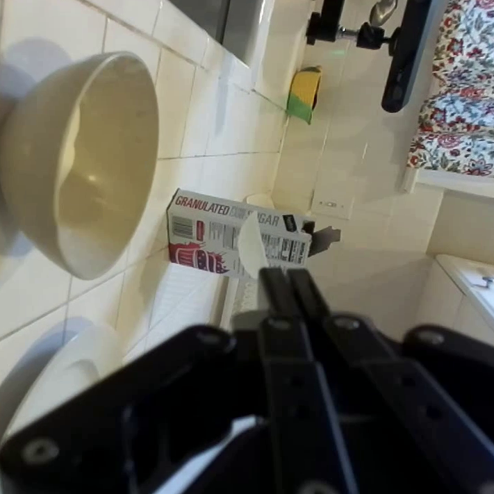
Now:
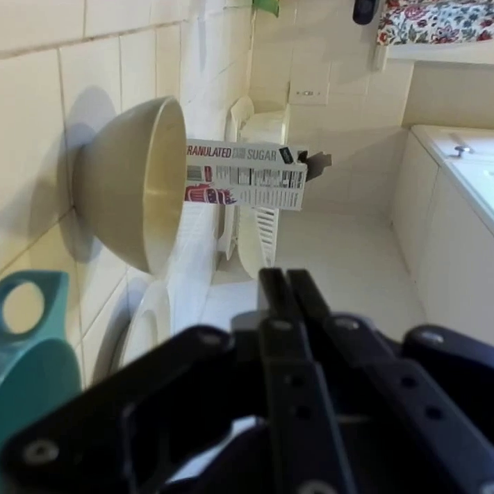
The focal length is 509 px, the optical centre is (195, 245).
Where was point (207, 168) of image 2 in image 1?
[199, 223]
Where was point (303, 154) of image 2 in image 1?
[309, 225]
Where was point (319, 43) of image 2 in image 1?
[349, 158]
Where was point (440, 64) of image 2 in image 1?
[471, 196]
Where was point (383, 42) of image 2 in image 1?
[414, 164]
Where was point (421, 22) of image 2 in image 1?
[454, 151]
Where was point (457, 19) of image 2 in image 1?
[491, 154]
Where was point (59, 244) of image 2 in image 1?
out of view
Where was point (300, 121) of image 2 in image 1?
hidden
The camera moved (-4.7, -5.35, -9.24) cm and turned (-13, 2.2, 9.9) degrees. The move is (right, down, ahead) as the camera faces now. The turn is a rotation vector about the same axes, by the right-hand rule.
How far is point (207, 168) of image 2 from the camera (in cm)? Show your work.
In image 1: (199, 223)
Lens distortion: small
Without the rotation = (199, 223) rotated by (13, -2.2, -9.9) degrees = (165, 106)
Disparity in y = 106 − 168 = -62 px
Pixels from centre = 106 − 245 = -139 px
Depth = (focal length × move down − pixels from centre × move ahead) ÷ disparity = (509 × (-5.35) − (-139) × (-9.24)) ÷ (-62) = (-2723.15 − 1284.36) ÷ (-62) = -4007.51 ÷ (-62) = 64.6 cm
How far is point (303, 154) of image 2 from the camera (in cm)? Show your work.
In image 1: (309, 225)
Lens distortion: small
Without the rotation = (309, 225) rotated by (13, -2.2, -9.9) degrees = (277, 89)
Disparity in y = 89 − 154 = -65 px
Pixels from centre = 89 − 245 = -156 px
Depth = (focal length × move down − pixels from centre × move ahead) ÷ disparity = (509 × (-5.35) − (-156) × (-9.24)) ÷ (-65) = (-2723.15 − 1441.44) ÷ (-65) = -4164.59 ÷ (-65) = 64.1 cm
